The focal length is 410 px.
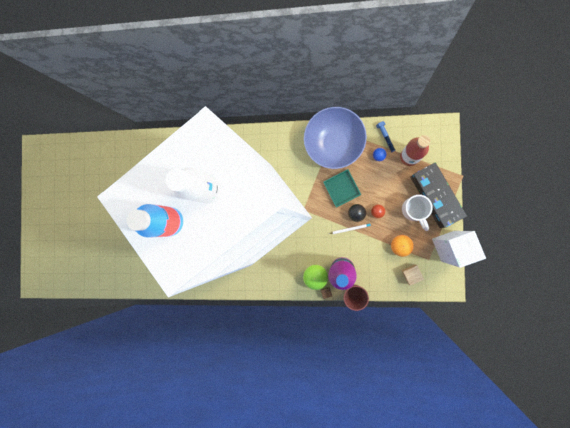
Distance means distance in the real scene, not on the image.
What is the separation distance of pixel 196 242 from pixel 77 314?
1.991 m

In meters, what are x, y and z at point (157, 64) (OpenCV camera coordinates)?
(-0.473, -0.556, 1.539)

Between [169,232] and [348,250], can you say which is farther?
[348,250]

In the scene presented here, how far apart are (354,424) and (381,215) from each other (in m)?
0.613

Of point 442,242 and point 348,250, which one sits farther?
point 348,250

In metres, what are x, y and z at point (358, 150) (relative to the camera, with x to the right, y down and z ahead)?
(0.228, -0.195, 1.277)

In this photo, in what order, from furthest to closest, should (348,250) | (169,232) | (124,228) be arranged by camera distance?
(348,250) → (124,228) → (169,232)

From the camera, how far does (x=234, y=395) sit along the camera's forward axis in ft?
3.278

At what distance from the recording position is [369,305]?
83.08 inches

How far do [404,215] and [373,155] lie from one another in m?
0.210

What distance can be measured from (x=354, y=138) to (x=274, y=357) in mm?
730

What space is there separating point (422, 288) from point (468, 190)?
0.997 metres

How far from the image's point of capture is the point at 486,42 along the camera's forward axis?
2079mm

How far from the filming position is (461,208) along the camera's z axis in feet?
3.923

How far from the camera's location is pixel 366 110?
2.150 meters

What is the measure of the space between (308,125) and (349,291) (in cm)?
53.0

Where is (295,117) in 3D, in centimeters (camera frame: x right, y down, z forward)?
(5.5, -51.4, 220.1)

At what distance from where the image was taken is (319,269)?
125.8cm

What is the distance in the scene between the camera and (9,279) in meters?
2.400

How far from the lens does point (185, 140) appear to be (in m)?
0.714

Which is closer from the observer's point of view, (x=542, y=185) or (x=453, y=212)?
(x=453, y=212)

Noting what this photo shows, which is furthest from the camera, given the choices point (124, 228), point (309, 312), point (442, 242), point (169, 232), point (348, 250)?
point (309, 312)

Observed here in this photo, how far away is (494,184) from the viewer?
6.719ft
